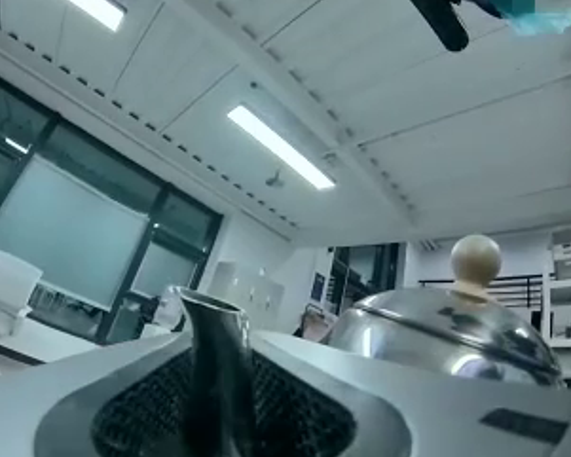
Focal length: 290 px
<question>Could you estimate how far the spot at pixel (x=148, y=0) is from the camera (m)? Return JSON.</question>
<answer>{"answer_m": 1.51}</answer>
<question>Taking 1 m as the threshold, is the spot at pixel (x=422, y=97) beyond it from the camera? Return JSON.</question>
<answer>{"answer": true}</answer>
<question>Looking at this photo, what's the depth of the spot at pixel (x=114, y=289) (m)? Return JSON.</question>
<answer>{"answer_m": 2.95}</answer>
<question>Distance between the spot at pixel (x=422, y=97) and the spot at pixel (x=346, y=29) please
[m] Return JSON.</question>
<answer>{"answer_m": 0.76}</answer>
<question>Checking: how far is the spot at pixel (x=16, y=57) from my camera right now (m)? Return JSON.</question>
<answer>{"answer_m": 1.83}</answer>
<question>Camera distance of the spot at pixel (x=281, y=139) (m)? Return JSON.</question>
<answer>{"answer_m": 2.18}</answer>
